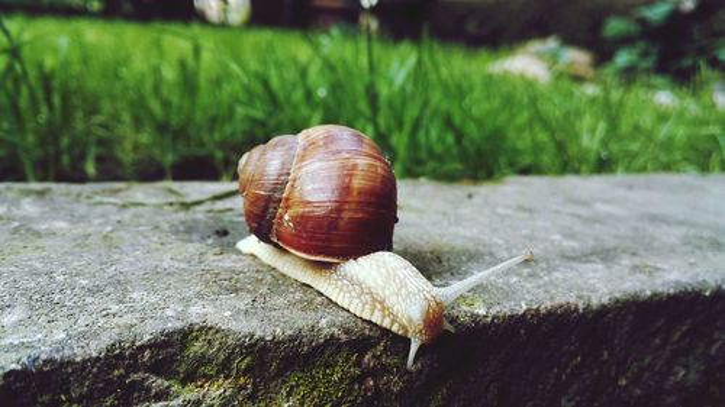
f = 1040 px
Prompt: Any idea how wide the brown shell at 321,194 is?
Response: 4 cm

